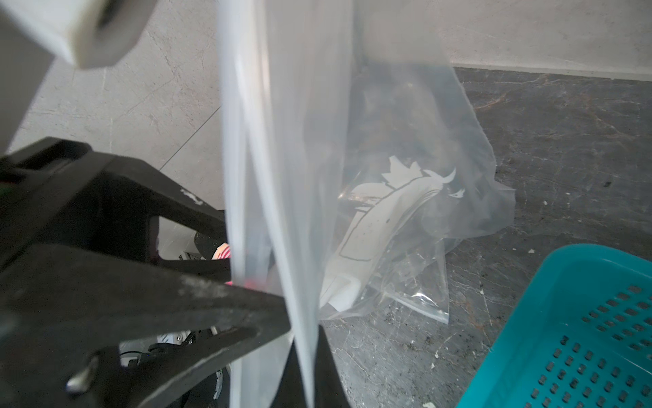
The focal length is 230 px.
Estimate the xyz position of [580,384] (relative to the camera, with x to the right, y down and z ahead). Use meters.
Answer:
(0.257, 0.161, 0.220)

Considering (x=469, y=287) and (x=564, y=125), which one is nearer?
(x=469, y=287)

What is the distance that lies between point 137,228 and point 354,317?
1.036ft

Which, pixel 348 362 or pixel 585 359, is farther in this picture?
pixel 348 362

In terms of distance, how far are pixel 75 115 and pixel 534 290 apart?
64.9 centimetres

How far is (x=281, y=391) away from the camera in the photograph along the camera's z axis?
0.062m

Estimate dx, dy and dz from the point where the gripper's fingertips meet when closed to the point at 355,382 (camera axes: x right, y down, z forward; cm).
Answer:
(5.4, 17.0, 20.7)

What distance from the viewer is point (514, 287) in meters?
0.276

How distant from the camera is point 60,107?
36.9cm

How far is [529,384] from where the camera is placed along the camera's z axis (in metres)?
0.233

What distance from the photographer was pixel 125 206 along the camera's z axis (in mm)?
95

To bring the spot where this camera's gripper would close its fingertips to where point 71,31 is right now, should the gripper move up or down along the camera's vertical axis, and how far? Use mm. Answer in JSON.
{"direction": "up", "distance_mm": 81}

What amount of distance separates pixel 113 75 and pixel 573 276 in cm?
65.5

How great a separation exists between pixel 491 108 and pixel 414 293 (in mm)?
333

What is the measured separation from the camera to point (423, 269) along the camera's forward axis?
330 mm

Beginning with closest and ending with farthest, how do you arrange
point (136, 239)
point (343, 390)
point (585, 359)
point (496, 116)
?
point (343, 390)
point (136, 239)
point (585, 359)
point (496, 116)

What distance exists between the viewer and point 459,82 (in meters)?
0.457

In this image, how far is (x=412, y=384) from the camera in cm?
27.6

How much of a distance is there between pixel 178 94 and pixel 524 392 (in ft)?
2.165

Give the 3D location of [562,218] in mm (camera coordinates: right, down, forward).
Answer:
(312, 16, 286)

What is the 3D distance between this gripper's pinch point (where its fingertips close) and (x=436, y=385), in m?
0.266

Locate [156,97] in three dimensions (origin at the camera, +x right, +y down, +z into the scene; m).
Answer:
(-0.304, -0.192, 0.438)

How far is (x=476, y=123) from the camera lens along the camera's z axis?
0.400m

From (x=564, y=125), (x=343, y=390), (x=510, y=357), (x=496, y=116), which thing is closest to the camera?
(x=343, y=390)

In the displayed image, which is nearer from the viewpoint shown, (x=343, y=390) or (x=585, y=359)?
(x=343, y=390)

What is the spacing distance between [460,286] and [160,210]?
343 millimetres

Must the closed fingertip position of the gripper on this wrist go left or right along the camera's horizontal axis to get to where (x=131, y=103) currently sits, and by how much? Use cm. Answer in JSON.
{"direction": "left", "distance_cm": 33.6}
